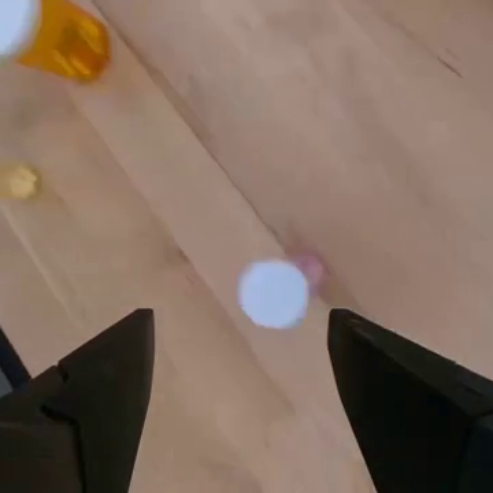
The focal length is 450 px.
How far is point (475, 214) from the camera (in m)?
0.191
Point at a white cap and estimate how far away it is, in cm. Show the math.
Pixel: (273, 282)
Endpoints: (238, 294), (308, 294)
Size in the image = 308 − 238 = 70 px
Actual size ≈ 2.6 cm
Depth = focal length × actual size / size in the image = 450 × 2.6 / 70 = 16.7 cm
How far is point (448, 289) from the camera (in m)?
0.198
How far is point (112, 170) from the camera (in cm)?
26.4
